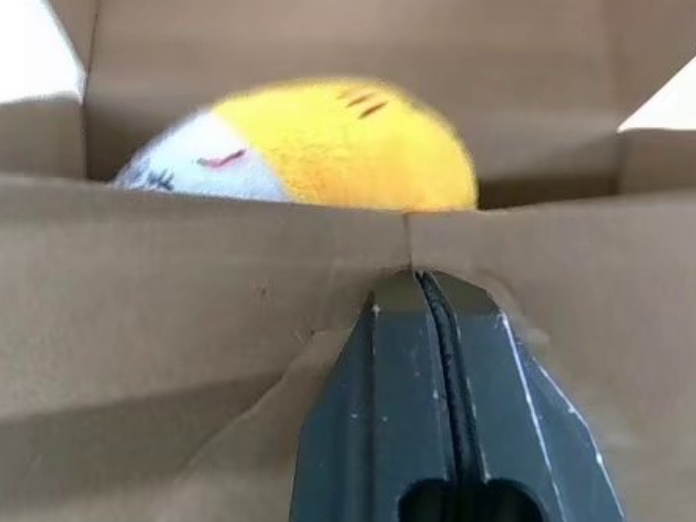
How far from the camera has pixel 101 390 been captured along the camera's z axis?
96 millimetres

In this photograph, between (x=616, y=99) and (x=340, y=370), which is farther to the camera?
(x=616, y=99)

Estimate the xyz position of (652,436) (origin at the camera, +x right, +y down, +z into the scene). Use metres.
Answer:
(0.051, 0.029, 0.103)

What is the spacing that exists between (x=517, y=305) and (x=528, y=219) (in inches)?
0.60

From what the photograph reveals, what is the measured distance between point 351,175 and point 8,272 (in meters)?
0.062

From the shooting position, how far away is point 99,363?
0.096 metres

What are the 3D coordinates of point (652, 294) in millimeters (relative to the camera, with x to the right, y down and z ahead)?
(51, 6, 103)

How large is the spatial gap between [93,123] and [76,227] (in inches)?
3.86

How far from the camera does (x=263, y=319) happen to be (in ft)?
0.327

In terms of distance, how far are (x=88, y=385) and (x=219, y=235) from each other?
0.030m

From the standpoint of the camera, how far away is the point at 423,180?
0.129 metres

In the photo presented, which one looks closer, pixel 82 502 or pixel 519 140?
pixel 82 502

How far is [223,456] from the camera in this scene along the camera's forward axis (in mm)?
95

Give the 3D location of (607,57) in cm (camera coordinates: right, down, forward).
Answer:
(8.0, -6.4, 19.0)

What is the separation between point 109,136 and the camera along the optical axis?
0.586 feet

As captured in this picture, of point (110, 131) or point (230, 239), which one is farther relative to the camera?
point (110, 131)

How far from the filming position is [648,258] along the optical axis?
103 mm

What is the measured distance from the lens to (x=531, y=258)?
0.103 meters

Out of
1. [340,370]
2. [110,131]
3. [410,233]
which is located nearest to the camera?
[340,370]

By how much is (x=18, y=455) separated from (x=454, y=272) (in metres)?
0.073

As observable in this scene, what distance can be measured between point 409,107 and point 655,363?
0.255 feet

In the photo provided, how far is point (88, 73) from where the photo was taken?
0.600 ft

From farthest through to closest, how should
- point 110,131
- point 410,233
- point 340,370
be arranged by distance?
point 110,131 → point 410,233 → point 340,370
